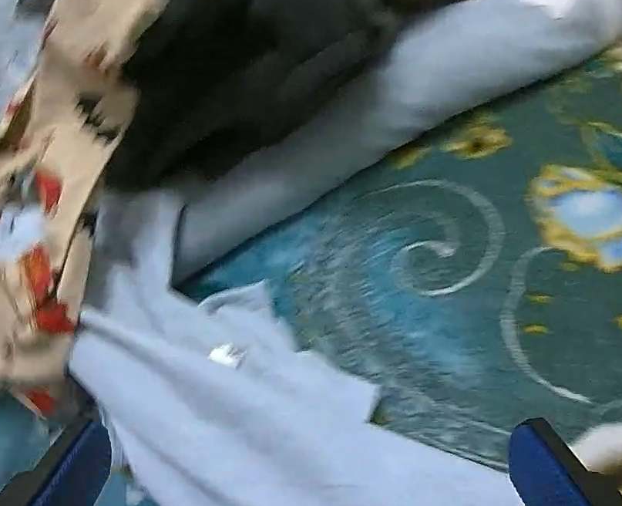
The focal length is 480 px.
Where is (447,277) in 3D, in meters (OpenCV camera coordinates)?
(0.084, 0.014, 0.284)

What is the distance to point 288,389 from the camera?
0.275 m

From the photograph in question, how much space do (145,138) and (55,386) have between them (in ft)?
0.650

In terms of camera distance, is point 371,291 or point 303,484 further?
point 371,291

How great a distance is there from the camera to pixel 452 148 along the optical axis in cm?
32.6

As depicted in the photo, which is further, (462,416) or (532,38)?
(532,38)

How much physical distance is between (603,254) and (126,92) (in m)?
0.317

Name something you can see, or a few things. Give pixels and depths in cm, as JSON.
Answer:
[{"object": "grey floral quilt", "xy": [579, 11], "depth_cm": 29.1}]

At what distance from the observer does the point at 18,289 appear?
0.936 feet

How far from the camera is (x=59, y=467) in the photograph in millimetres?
83

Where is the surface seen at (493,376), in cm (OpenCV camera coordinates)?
(10.2, 6.8, 24.4)

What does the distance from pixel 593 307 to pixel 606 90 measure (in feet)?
0.584

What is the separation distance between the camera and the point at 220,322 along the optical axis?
1.029 feet

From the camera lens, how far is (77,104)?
29.2 cm

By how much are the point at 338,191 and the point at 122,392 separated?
208 millimetres

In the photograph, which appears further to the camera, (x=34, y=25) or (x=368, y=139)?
(x=34, y=25)

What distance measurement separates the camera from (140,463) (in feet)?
0.911

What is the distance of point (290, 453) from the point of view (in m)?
0.250
